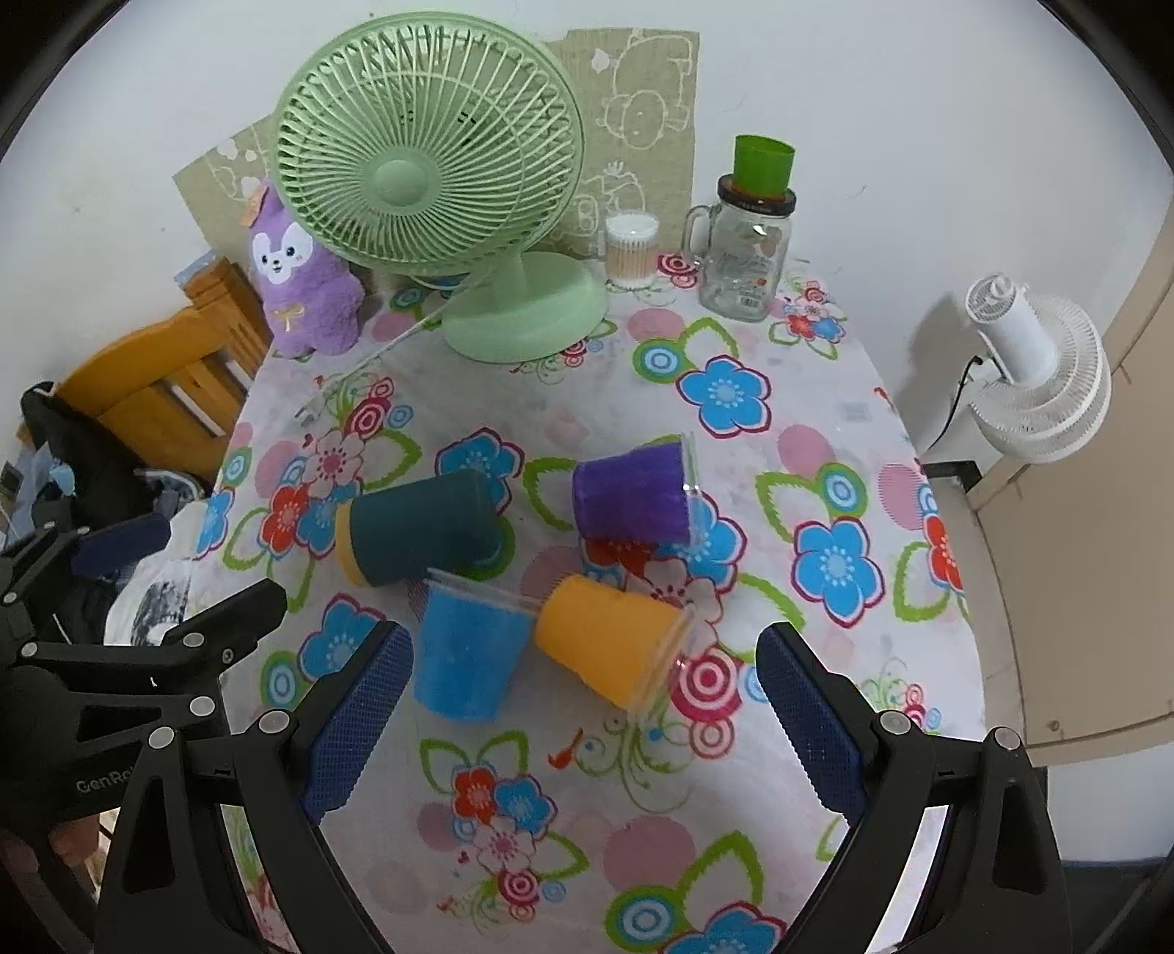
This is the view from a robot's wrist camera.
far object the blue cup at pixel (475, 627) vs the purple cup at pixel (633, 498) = the purple cup
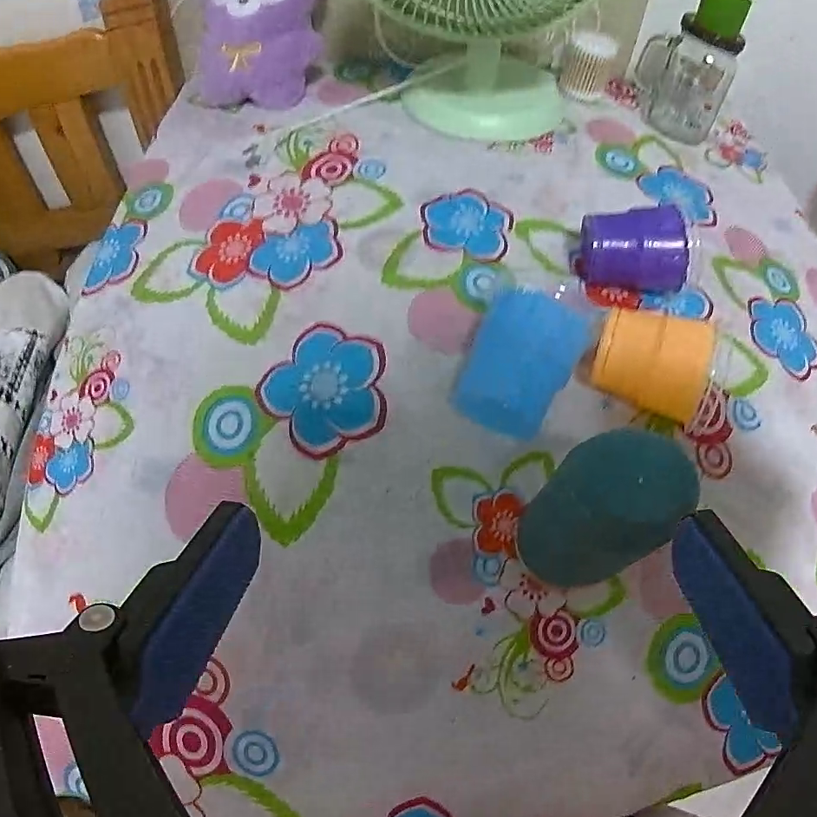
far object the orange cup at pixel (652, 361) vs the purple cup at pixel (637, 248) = the purple cup
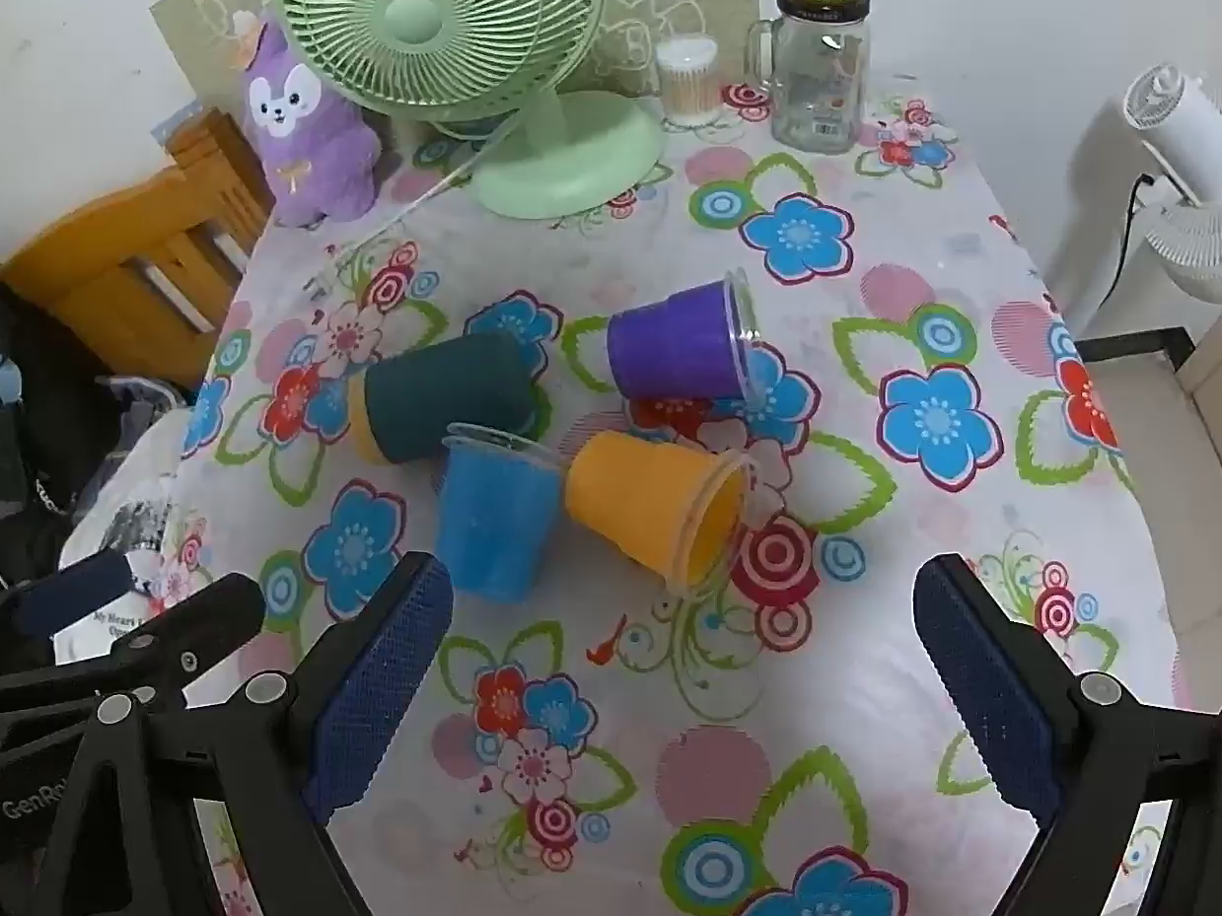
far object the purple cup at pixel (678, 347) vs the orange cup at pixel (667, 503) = the purple cup
